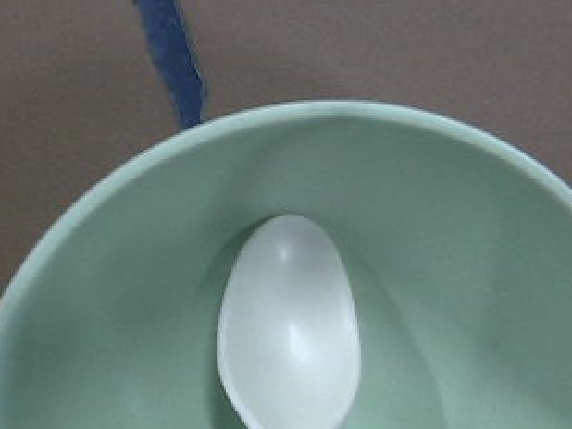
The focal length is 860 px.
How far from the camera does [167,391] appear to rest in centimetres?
19.4

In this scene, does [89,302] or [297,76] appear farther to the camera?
[297,76]

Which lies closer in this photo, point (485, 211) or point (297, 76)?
point (485, 211)

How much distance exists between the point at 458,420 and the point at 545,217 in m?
0.061

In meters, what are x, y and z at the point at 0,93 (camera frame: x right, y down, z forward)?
(-0.065, -0.028, 0.198)

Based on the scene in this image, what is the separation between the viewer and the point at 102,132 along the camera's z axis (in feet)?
0.661

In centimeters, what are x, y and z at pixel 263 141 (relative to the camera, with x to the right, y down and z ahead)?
(-0.4, -1.3, 15.8)

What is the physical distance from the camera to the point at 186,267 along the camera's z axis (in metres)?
0.186

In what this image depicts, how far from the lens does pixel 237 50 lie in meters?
0.203

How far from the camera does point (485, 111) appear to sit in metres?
0.209

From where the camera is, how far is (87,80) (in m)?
0.200

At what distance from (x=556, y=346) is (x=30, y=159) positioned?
0.409 feet

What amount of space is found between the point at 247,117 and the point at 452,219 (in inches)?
2.09

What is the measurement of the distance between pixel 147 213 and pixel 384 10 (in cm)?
8.0

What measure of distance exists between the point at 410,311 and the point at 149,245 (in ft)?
0.213

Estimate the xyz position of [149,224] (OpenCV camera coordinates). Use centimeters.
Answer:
(-2.6, 0.2, 16.6)

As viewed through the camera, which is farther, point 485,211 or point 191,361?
point 191,361

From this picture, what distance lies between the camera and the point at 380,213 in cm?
18.5

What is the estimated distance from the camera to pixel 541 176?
6.19 inches

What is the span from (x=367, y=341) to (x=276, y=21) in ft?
0.254

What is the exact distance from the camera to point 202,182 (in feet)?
0.537
